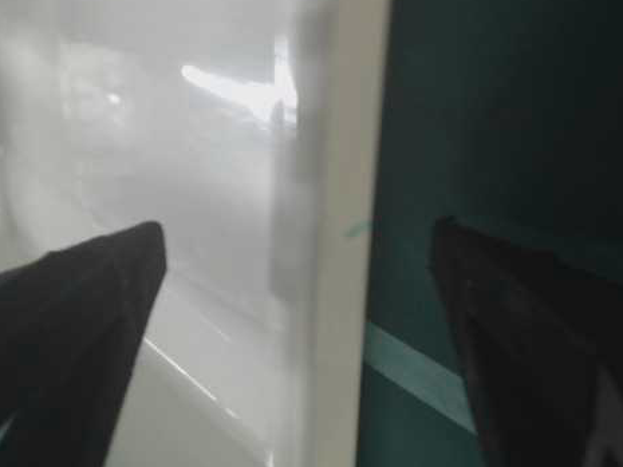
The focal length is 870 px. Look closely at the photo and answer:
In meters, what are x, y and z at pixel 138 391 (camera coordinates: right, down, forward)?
(-0.057, 0.052, 0.283)

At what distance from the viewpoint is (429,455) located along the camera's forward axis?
0.196 meters

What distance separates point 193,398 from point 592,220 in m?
0.161

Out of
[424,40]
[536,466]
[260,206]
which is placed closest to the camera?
[536,466]

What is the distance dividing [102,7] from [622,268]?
0.578 ft

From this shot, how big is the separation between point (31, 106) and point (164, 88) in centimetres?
10.3

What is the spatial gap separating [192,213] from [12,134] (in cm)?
13.5

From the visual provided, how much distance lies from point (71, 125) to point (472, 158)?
17.6 cm

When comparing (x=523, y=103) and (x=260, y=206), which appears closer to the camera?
(x=523, y=103)

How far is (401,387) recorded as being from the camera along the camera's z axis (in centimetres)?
19.7

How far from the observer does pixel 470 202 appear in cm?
16.6

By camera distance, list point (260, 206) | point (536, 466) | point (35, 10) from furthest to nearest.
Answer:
point (35, 10) → point (260, 206) → point (536, 466)

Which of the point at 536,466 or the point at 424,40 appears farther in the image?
the point at 424,40

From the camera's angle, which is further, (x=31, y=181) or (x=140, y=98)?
(x=31, y=181)

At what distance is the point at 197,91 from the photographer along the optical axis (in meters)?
0.229

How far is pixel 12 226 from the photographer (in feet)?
1.233

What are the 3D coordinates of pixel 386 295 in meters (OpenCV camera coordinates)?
(0.016, 0.014, 0.192)

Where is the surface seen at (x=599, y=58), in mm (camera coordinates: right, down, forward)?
(45, -27, 137)

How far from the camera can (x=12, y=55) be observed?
0.324m

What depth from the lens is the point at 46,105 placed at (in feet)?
1.019

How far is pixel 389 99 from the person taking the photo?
176 millimetres

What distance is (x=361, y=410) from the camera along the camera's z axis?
8.31 inches

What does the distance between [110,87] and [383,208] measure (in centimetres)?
11.9
